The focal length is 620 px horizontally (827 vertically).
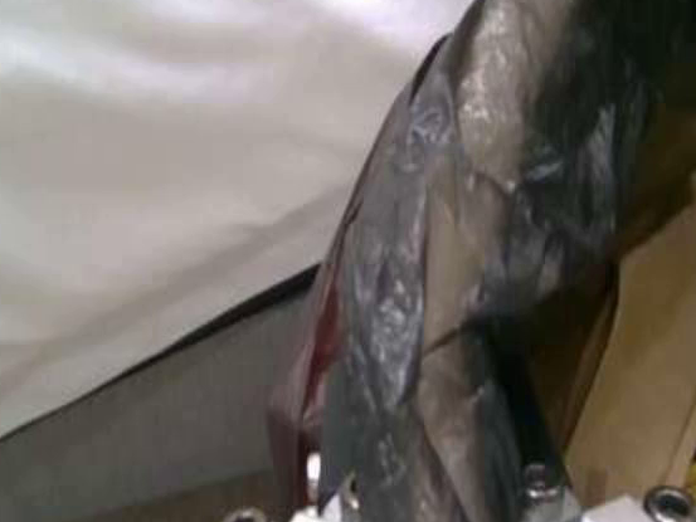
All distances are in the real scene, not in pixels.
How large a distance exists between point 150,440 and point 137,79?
0.291 meters

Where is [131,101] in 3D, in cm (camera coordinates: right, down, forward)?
(-9.2, -5.1, 26.5)

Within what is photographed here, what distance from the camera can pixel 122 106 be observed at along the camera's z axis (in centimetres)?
26.4

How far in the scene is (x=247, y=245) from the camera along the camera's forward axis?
32.2 centimetres

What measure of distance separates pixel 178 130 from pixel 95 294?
0.255ft

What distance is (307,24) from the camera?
280 mm

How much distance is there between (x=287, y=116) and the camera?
0.961 ft

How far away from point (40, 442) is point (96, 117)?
11.36 inches

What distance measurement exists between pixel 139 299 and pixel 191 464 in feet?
0.765

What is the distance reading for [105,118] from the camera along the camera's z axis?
0.263 metres

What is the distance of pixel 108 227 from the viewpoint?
0.938 ft

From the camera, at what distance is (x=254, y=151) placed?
29.5 centimetres

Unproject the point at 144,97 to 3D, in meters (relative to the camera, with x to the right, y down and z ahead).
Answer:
(-0.087, -0.052, 0.265)

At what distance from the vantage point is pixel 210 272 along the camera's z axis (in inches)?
12.76

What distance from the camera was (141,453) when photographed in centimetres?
49.5

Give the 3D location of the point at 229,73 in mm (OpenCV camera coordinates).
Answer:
(-52, -62, 275)

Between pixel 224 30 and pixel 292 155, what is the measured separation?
2.22 inches

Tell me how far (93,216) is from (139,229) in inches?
0.81
